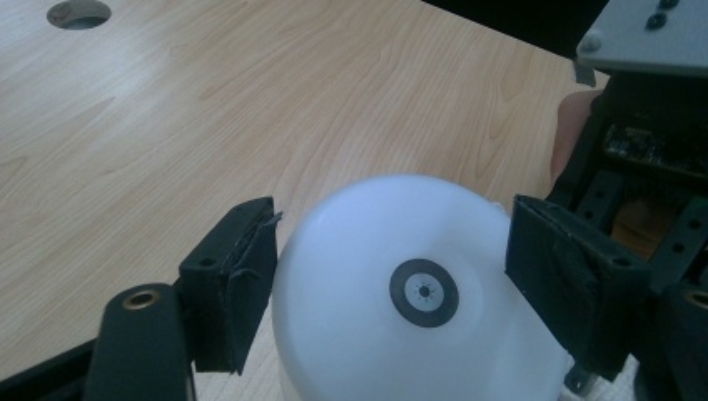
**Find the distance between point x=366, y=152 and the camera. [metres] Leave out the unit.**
0.284

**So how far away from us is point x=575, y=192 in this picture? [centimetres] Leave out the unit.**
15.0

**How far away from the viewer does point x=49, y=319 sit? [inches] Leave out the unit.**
7.4

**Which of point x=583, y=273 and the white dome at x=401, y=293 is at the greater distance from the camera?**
white dome at x=401, y=293

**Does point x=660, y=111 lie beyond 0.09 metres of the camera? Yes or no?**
Yes

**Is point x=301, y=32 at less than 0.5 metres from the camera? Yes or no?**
Yes

